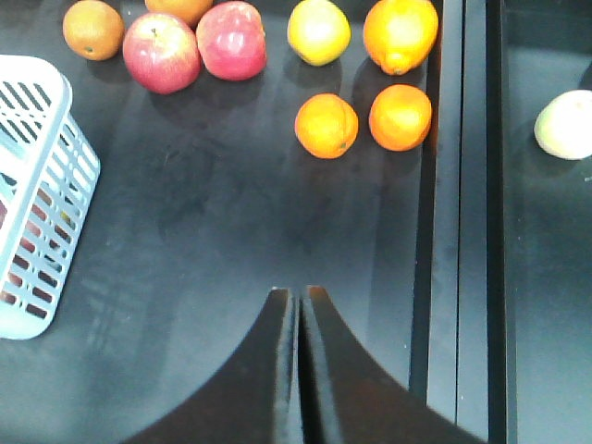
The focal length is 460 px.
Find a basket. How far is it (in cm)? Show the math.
Position in the image: (50, 166)
Edges: (49, 64), (49, 324)
Span in the image = 324 - 64 = 260 px
Actual span ≈ 26.0 cm
Depth = focal length * actual span / span in the image = 460 * 26.0 / 260 = 46.0 cm
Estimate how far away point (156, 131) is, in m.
0.595
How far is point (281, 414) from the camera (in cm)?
6.5
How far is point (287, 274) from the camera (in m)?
0.506
